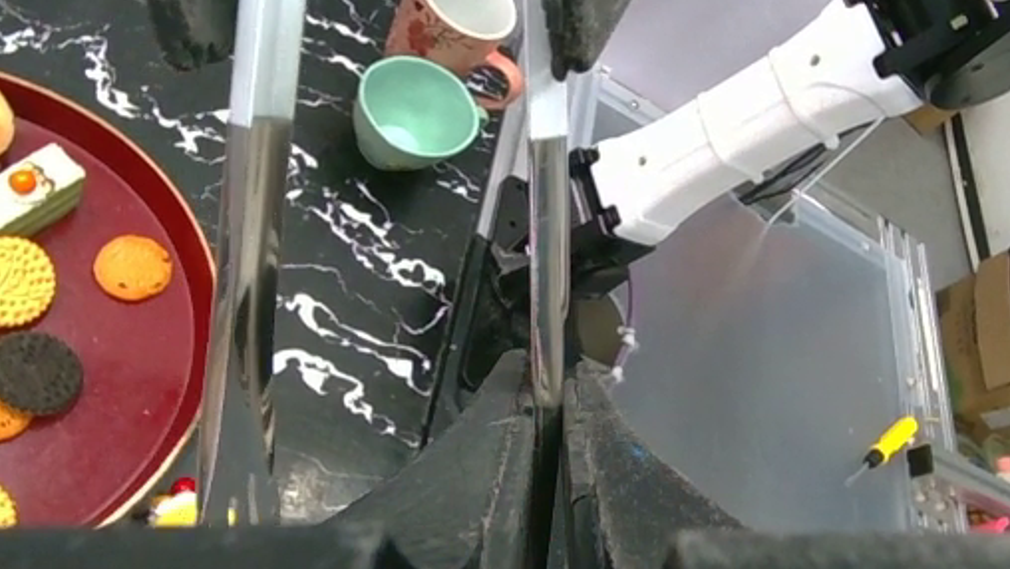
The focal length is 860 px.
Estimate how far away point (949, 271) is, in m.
2.74
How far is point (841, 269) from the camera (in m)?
0.96
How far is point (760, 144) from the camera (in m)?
0.51
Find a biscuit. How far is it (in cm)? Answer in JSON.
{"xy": [4, 273], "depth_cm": 45.6}
